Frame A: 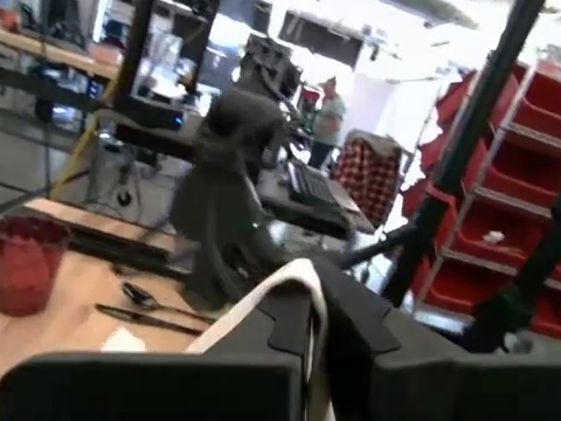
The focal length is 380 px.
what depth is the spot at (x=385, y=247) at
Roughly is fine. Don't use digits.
Seventy-four centimetres

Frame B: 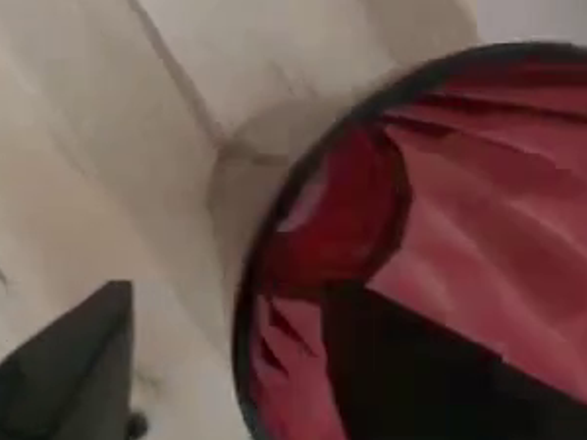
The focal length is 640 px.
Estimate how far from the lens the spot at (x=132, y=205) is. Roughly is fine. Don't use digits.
Twenty-one centimetres

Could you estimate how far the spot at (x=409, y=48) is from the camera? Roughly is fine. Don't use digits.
Twenty-two centimetres

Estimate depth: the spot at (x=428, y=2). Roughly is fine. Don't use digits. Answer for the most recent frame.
Twenty-two centimetres

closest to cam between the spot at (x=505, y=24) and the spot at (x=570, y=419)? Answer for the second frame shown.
The spot at (x=570, y=419)

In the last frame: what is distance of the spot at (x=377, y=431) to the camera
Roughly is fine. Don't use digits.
Nine centimetres

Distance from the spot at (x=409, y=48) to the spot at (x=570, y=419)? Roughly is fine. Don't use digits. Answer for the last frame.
Seventeen centimetres

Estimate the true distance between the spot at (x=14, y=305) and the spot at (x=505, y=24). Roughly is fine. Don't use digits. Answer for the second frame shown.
Nineteen centimetres

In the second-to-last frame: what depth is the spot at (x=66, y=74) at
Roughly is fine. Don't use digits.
Two hundred ninety-nine centimetres

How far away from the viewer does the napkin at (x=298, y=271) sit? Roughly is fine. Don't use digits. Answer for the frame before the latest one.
Nine centimetres

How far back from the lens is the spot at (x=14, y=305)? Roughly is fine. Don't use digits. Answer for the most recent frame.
Twenty centimetres

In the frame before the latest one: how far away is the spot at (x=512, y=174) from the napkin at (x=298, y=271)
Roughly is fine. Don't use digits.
Two hundred forty centimetres

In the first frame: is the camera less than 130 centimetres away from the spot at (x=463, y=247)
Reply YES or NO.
NO

